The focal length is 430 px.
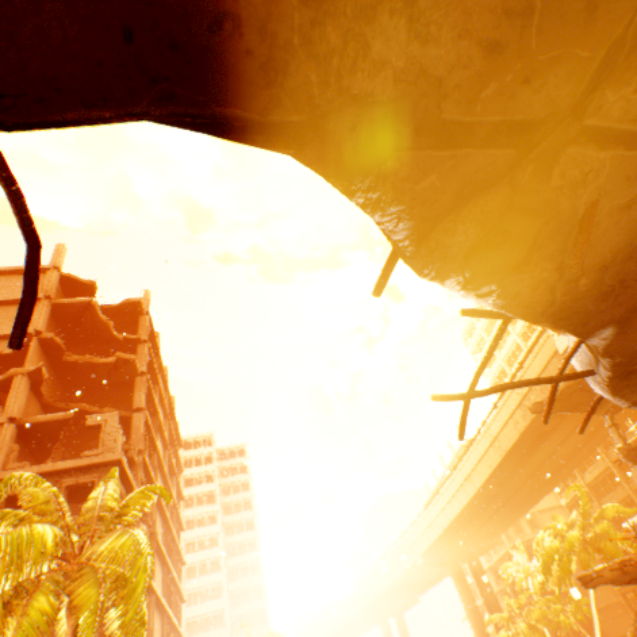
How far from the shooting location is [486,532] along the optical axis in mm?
52027

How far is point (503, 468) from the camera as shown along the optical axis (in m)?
37.7

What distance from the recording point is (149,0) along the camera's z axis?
2.45 feet

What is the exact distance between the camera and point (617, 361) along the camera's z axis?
2.06 meters

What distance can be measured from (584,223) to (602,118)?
0.32m

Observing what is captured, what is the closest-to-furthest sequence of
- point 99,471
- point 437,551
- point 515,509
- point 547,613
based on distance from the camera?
point 99,471 < point 547,613 < point 515,509 < point 437,551

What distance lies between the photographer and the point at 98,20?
75 cm

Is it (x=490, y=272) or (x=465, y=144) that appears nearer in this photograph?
(x=465, y=144)

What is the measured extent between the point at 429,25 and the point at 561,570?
37.2 meters

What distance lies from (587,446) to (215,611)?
1817 inches

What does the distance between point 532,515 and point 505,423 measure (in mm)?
34873

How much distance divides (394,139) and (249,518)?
72.0 m

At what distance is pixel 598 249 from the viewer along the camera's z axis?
1444mm

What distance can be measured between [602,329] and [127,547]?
12.2m

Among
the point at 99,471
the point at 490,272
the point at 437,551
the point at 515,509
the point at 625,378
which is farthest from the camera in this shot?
the point at 437,551

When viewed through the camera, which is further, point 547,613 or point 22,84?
point 547,613

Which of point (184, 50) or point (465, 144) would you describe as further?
point (465, 144)

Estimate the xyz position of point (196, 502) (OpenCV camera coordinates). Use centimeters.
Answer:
(-1779, 2736, 6524)

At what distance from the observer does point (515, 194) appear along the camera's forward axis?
1231 millimetres

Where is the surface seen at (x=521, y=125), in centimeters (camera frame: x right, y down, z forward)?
(52, -50, 108)

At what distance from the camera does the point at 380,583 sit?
60.8m

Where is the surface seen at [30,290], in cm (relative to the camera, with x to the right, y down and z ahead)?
(-81, -8, 127)

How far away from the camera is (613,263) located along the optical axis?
150 centimetres
